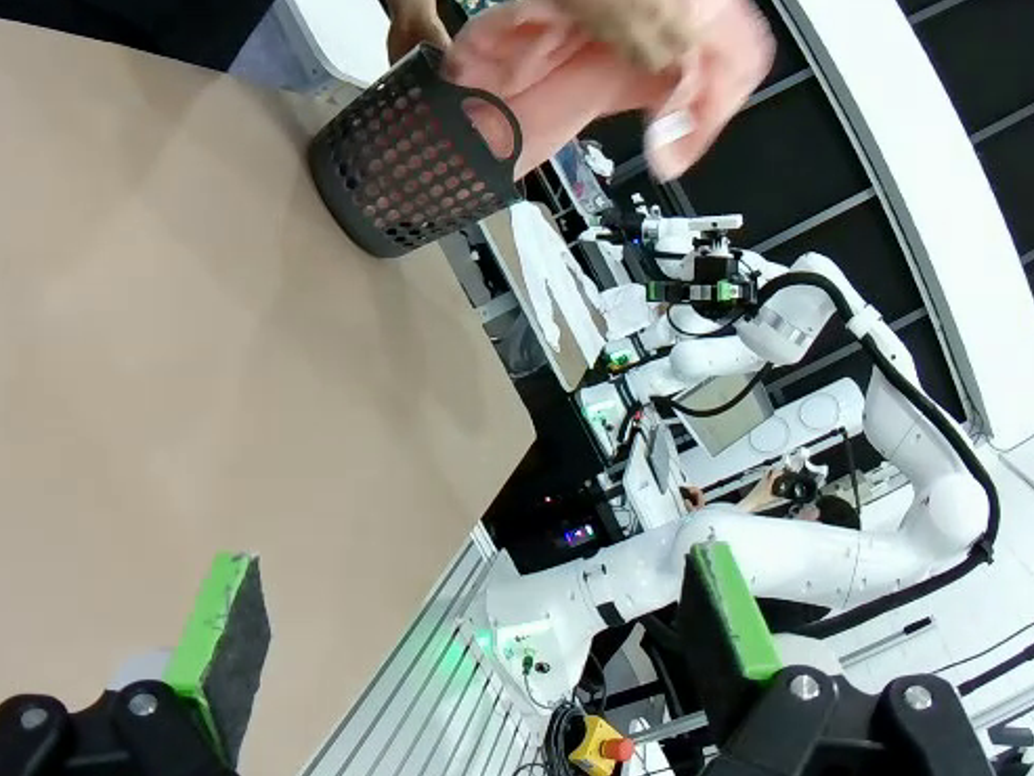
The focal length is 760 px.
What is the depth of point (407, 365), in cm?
88.7
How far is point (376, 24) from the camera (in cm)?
149.5
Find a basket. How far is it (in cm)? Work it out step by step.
Location: (407, 164)
Opposite edges: (362, 95), (472, 224)
Apparent span = sqrt((472 - 362)**2 + (224 - 95)**2) = 170 px
Real span ~ 20.4 cm
Depth = focal length * real span / apparent span = 760 * 20.4 / 170 = 91.2 cm
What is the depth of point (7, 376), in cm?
37.5
